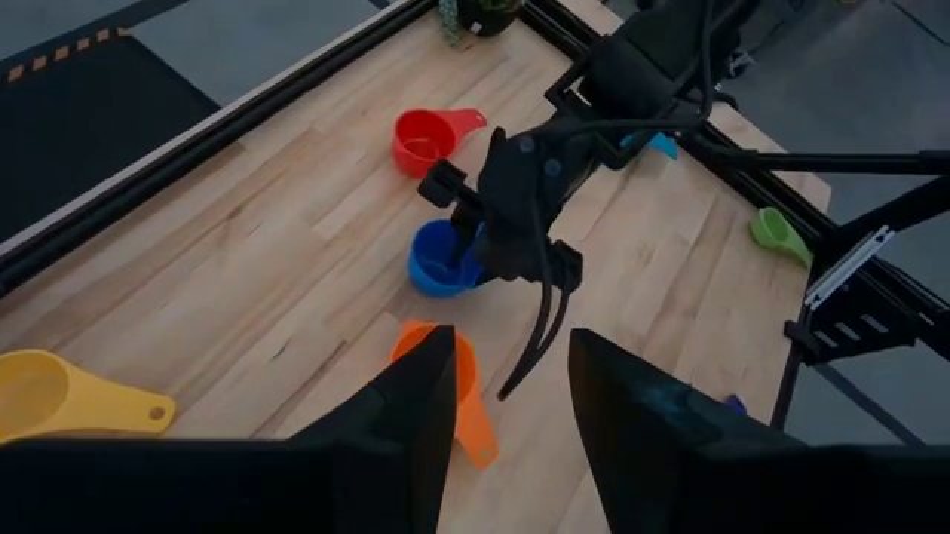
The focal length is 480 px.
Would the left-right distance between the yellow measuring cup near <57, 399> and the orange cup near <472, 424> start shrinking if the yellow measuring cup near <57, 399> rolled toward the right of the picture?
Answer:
yes
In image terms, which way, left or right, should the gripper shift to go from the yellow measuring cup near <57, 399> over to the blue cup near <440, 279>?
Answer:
right
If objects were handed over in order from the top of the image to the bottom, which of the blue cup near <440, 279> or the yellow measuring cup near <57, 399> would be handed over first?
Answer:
the blue cup
